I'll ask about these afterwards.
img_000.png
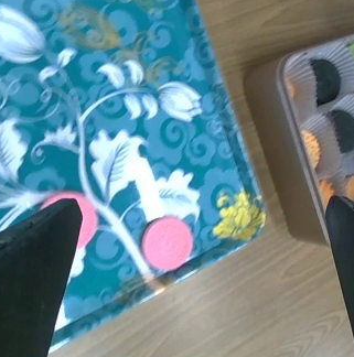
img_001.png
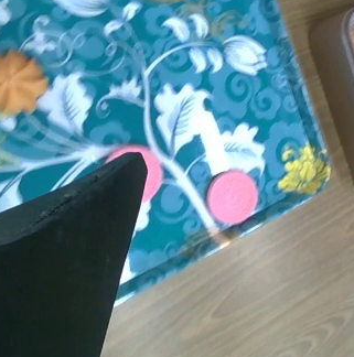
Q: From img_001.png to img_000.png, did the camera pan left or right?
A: Right.
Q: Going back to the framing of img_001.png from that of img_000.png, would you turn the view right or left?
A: Left.
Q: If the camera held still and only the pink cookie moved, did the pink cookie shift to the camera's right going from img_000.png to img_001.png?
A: Yes.
